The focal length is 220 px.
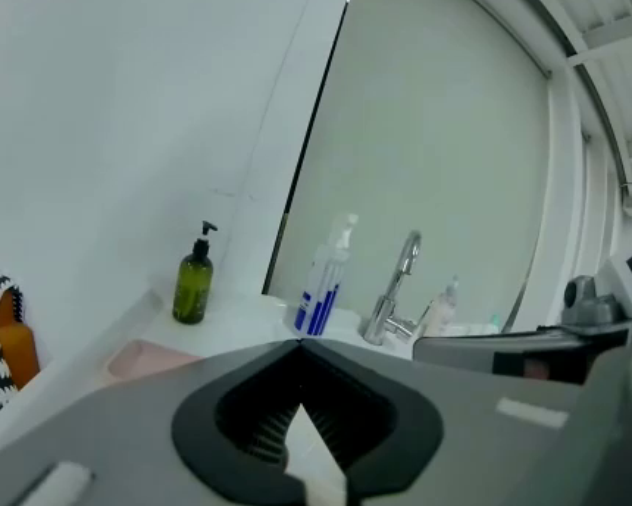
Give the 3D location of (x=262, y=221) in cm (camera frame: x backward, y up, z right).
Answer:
(-44.0, 6.4, -11.0)

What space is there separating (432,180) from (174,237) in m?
0.815

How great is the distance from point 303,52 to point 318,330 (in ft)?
1.976

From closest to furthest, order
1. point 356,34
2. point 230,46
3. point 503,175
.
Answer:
1. point 230,46
2. point 356,34
3. point 503,175

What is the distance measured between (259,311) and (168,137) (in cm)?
40.7

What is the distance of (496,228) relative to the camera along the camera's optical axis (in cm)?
88.1

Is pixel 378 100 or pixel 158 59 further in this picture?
pixel 378 100

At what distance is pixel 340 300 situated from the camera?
702 millimetres

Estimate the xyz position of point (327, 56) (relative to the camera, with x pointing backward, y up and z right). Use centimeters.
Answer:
(-40.3, 45.3, 3.4)

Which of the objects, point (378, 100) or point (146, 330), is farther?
point (378, 100)

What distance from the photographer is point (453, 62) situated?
2.233 ft

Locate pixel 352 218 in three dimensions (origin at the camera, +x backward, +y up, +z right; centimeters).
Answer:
(-36.1, 5.7, 6.0)

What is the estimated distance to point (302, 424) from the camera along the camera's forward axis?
235 millimetres

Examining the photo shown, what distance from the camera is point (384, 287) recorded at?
0.740 m

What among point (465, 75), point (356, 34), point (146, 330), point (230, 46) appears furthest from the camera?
point (465, 75)

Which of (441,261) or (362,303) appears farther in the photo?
(441,261)

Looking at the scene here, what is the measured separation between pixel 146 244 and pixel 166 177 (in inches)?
5.77

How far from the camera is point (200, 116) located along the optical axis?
365 mm

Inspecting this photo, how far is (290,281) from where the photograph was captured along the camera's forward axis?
2.113 ft

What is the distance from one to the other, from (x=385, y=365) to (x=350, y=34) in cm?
92.2

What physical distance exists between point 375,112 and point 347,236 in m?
0.512

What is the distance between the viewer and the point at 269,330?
1.396 feet

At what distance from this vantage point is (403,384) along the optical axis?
69 millimetres
